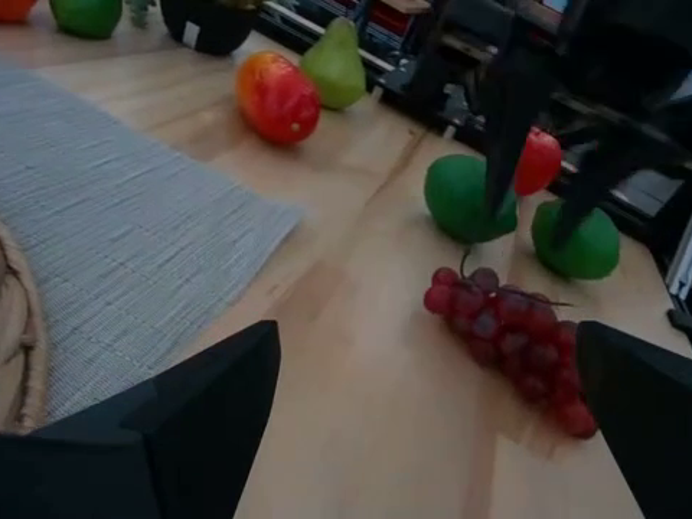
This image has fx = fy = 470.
Operator: If the hand keeps moving straight where it points, how far until the fingertips are level with the green pear at column 332, row 62 (cm)? Leave out the unit.
Robot: 43.2
Operator: In which direction and by how much should the end effector translate sideways to align with the green pear at column 332, row 62 (cm)?
Robot: left 7.3
